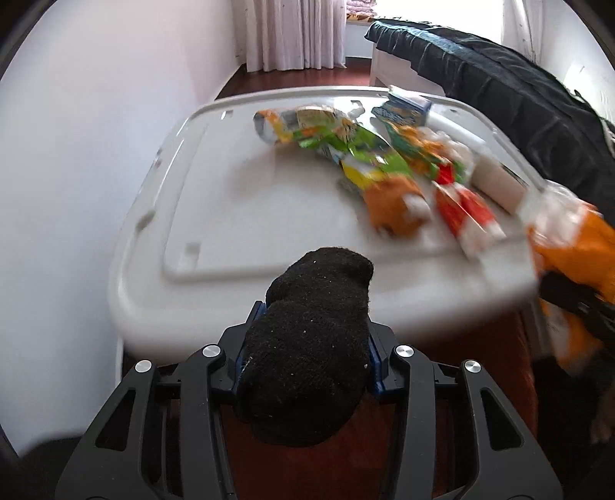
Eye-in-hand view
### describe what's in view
A gripper holds a bundled black fabric item in front of a white table with colorful wrappers and small boxes on it, with a dark-covered bed and pale curtains behind.

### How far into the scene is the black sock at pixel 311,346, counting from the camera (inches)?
Roughly 2.8 inches.

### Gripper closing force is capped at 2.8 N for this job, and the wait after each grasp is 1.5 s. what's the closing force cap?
The closing force is capped at 2.8 N.

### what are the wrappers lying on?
A white table

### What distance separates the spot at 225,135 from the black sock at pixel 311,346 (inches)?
Around 12.9 inches.

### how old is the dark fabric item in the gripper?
Can't tell its age from a photo.

